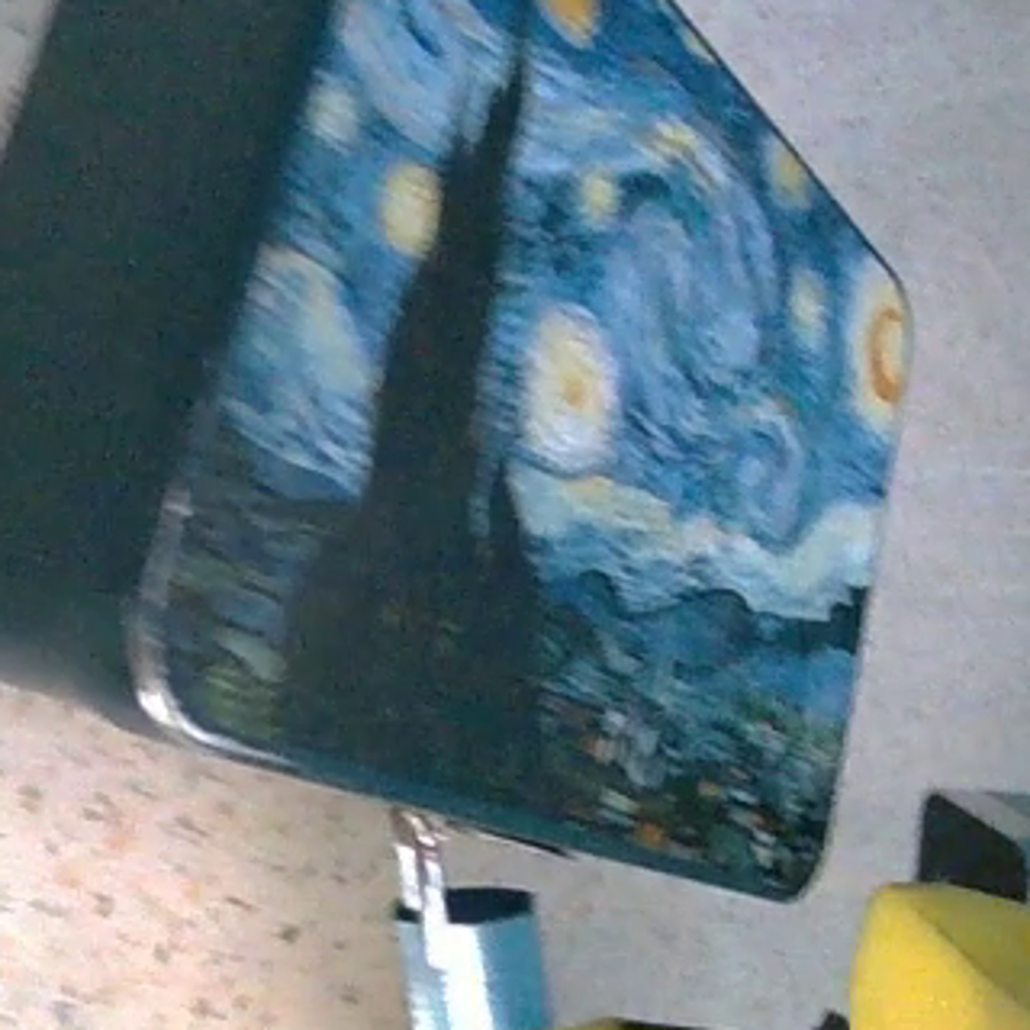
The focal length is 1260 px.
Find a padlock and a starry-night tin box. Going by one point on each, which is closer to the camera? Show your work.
Padlock: at (468, 938), depth ≈ 21.4 cm
Starry-night tin box: at (410, 403), depth ≈ 15.4 cm
Compare the depths: 15.4 < 21.4
Closer: starry-night tin box
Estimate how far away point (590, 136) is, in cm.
17.9
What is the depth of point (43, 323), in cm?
16.5
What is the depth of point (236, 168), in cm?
14.2
